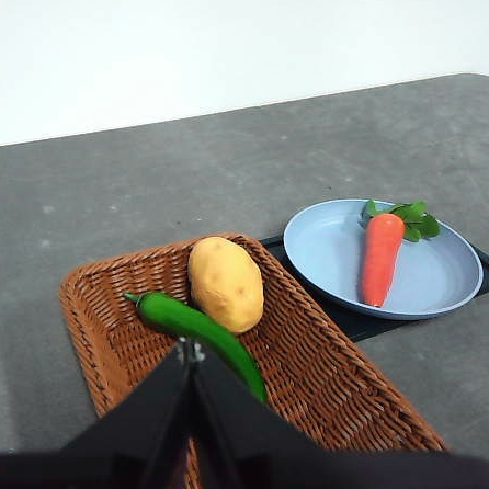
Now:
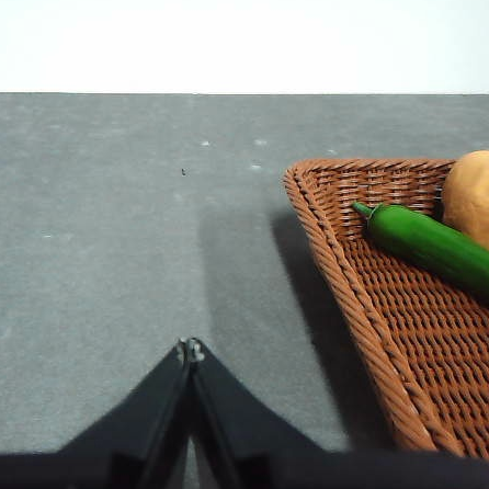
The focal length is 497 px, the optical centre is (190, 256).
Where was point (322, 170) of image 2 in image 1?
[93, 274]
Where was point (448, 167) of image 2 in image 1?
[191, 247]
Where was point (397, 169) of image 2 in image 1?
[152, 258]
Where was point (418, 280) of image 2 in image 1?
hidden
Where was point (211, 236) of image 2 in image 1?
[10, 342]
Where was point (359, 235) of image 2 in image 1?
[134, 315]
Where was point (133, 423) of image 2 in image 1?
on the gripper
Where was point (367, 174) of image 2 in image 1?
[130, 268]
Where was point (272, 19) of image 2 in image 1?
[36, 72]
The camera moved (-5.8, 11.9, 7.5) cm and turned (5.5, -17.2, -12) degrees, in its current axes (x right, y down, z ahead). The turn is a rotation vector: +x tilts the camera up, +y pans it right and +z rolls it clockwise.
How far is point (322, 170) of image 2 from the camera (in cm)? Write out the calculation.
In image 1: (93, 274)
Lens distortion: small
Corrected for the turn = (93, 274) rotated by (-5.5, 17.2, 12) degrees = (236, 317)
Shift in y = 317 − 170 = 147 px
Pixels from centre = 317 − 256 = 61 px
Depth = (focal length × move down − pixels from centre × move ahead) ÷ shift = (497 × 11.9 − 61 × 7.5) ÷ 147 = (5914.3 − 457.5) ÷ 147 = 5456.8 ÷ 147 = 37.1 cm
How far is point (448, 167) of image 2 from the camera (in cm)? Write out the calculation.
In image 1: (191, 247)
Lens distortion: small
Corrected for the turn = (191, 247) rotated by (-5.5, 17.2, 12) degrees = (341, 312)
Shift in y = 312 − 167 = 145 px
Pixels from centre = 312 − 256 = 56 px
Depth = (focal length × move down − pixels from centre × move ahead) ÷ shift = (497 × 11.9 − 56 × 7.5) ÷ 145 = (5914.3 − 420) ÷ 145 = 5494.3 ÷ 145 = 37.9 cm
